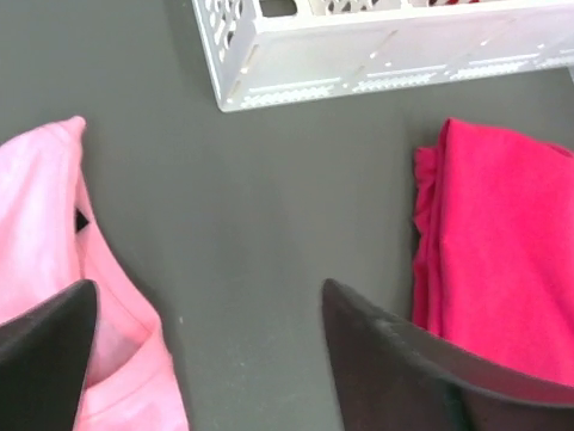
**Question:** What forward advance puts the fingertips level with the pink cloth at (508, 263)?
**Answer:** about 9cm

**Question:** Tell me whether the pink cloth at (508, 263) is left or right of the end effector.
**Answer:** right

